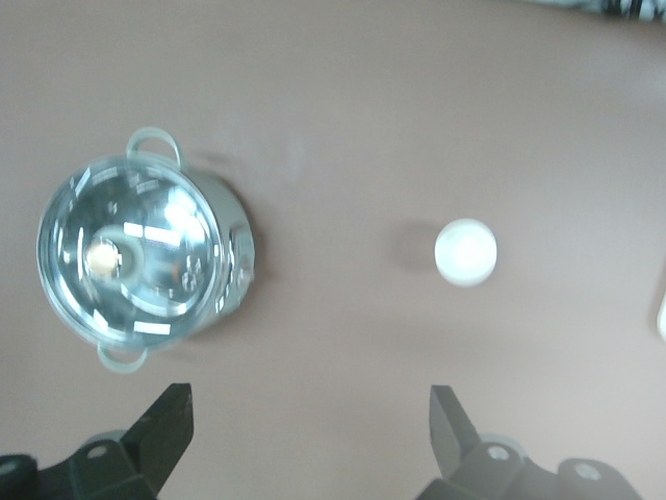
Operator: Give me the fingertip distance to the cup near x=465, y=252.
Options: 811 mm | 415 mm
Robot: 415 mm
